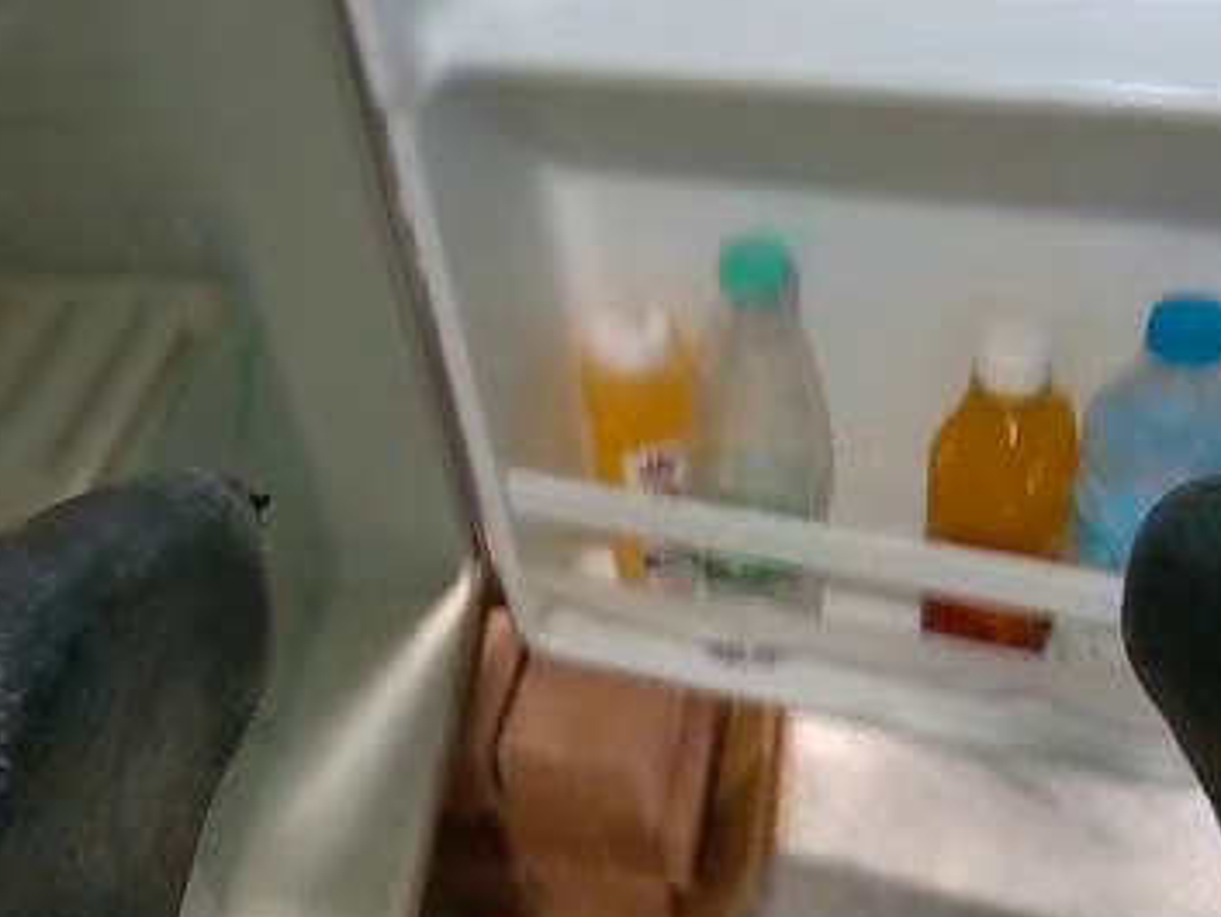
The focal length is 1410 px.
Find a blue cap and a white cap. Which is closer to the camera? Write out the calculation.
Blue cap: pixel (1188, 327), depth ≈ 50.0 cm
White cap: pixel (627, 337), depth ≈ 60.6 cm
Compare the depths: 50.0 < 60.6
Closer: blue cap
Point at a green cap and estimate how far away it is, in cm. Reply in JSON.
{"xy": [759, 261], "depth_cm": 56.1}
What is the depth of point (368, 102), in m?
0.52
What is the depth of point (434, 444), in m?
0.68
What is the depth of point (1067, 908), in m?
0.88
